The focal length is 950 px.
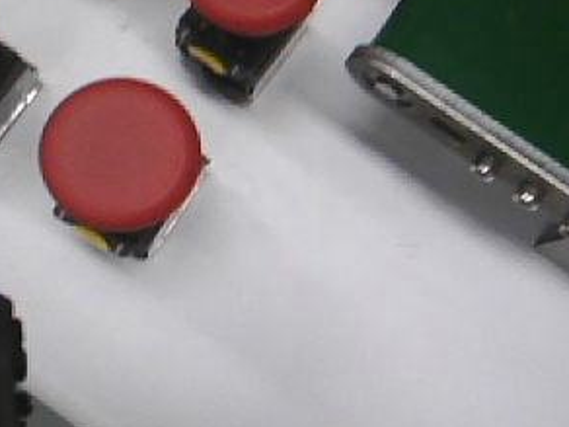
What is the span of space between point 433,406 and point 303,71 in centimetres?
11.6

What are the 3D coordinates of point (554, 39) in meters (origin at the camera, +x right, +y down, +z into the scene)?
(0.072, -0.046, 0.249)

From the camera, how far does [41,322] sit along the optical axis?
0.977ft

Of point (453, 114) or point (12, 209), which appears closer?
point (453, 114)

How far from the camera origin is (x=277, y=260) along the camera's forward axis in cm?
30.7

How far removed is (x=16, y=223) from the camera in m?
0.302

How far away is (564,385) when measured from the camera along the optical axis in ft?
1.013

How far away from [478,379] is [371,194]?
0.223 ft

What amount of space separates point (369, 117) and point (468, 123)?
0.247 feet

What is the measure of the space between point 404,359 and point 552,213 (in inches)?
2.93

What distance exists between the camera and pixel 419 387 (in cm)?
30.5

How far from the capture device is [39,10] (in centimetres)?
31.2

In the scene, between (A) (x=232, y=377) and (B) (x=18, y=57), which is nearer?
(B) (x=18, y=57)

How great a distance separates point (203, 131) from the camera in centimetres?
31.0

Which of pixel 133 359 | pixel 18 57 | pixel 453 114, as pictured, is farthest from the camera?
pixel 133 359

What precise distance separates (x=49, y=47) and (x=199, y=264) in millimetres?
85

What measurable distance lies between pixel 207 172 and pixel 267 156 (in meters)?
0.021

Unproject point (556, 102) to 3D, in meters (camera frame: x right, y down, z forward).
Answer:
(0.071, -0.029, 0.246)

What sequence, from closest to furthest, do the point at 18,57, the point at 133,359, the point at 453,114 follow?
the point at 453,114
the point at 18,57
the point at 133,359

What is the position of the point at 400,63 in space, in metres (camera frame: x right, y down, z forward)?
(0.030, -0.039, 0.243)

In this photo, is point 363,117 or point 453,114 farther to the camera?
point 363,117

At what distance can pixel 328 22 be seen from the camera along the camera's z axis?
1.043 feet

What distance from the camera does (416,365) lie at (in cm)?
30.6
